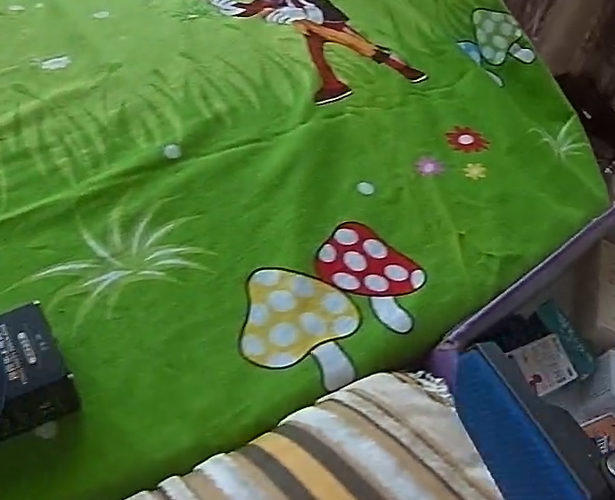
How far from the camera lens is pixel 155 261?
0.28 metres

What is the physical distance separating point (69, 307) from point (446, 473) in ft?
0.61

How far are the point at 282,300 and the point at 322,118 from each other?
144mm

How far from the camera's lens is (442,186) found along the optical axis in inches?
13.98

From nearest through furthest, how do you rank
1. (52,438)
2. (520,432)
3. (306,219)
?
(520,432) < (52,438) < (306,219)

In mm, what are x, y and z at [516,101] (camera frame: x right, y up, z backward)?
(181, 120, -432)

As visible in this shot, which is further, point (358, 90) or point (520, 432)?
point (358, 90)

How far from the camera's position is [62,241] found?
0.27 meters

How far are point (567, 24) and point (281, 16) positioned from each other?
127.3 cm

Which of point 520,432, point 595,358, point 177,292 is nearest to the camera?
point 520,432

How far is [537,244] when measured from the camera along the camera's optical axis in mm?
344

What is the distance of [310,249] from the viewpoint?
30.3cm

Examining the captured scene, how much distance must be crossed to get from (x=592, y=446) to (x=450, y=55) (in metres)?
0.41

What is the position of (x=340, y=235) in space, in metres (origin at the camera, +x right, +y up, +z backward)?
(0.019, 0.008, -0.314)

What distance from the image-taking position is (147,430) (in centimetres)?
22.5

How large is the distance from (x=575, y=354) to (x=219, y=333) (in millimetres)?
290

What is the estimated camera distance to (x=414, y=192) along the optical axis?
34.7cm

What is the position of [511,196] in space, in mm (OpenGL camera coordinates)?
(143, 34, -366)

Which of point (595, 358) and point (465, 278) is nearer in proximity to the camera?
point (465, 278)

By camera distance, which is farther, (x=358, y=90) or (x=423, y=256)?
(x=358, y=90)

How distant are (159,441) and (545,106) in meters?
0.40

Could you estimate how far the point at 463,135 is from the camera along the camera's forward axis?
1.291 ft

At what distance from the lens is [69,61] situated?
1.144ft
